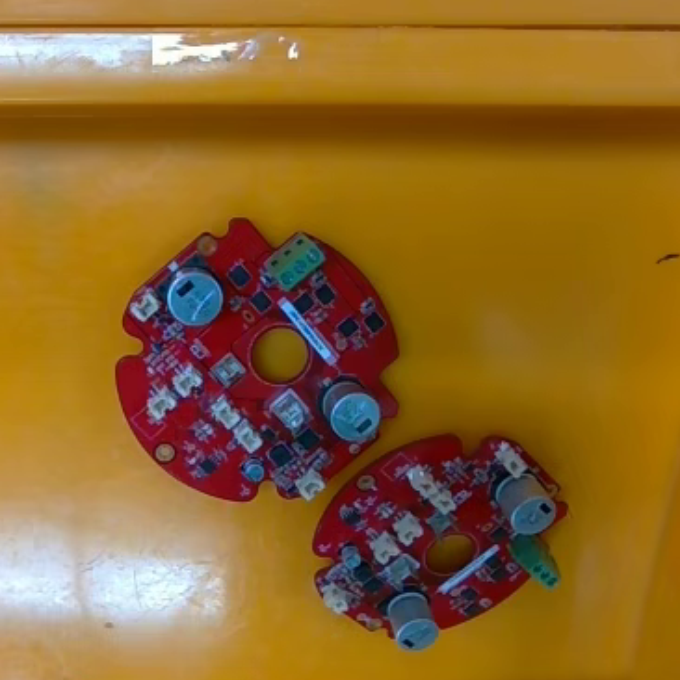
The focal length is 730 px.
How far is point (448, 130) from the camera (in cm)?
22.2
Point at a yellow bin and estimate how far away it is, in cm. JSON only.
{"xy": [532, 95], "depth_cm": 15.9}
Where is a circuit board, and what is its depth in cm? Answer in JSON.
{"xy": [194, 392], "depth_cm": 23.7}
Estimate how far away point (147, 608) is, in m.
0.284
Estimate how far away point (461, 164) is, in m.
0.226
